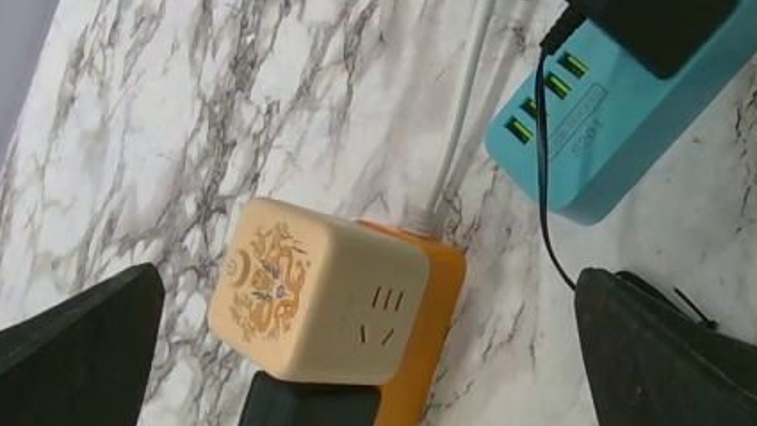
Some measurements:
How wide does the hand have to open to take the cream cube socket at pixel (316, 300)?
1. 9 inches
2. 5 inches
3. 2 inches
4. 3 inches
4
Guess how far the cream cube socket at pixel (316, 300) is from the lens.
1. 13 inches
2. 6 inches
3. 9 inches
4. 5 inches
3
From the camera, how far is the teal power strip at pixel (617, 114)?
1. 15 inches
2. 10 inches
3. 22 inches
2
